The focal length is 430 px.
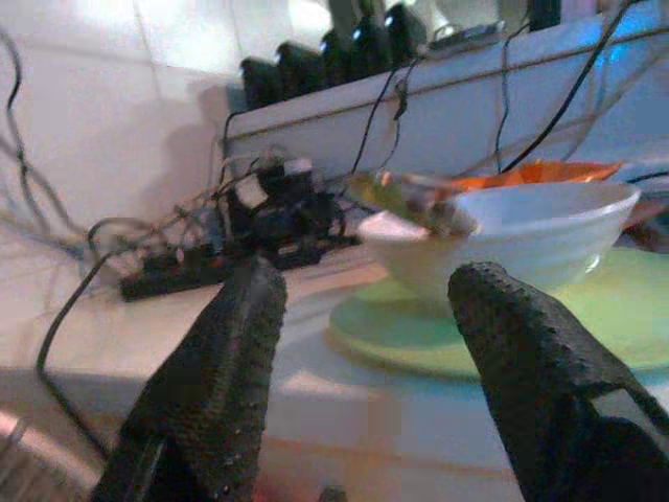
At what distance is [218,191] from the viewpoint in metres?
0.70

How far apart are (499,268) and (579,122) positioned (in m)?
0.61

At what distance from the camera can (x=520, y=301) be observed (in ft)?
0.25

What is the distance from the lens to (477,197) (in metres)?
0.33

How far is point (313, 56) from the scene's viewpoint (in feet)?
2.63

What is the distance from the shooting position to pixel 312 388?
0.772 feet

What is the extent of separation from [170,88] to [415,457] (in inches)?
28.81

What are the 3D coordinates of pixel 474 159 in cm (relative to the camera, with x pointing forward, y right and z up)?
(64.7, 21.2, 14.3)

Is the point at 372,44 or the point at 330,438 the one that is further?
the point at 372,44

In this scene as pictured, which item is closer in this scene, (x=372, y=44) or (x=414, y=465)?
(x=414, y=465)

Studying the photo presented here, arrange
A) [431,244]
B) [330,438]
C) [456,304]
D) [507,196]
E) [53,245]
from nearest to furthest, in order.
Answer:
[456,304]
[431,244]
[330,438]
[507,196]
[53,245]

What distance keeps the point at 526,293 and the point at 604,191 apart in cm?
22.3

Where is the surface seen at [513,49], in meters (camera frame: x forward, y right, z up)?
(0.579, 0.245, 0.280)

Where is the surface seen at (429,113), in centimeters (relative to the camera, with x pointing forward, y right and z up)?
(65.9, 14.5, 21.7)

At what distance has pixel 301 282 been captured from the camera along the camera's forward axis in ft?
1.46

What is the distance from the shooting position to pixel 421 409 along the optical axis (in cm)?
20.6

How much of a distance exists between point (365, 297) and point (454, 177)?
0.42m

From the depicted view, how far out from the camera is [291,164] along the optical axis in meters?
0.71

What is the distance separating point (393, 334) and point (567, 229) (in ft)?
0.35

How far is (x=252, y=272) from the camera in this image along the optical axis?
9.5cm

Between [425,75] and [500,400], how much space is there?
0.64 m

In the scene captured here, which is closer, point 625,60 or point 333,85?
point 625,60

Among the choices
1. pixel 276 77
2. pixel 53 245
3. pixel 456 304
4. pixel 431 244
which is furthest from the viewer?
pixel 276 77
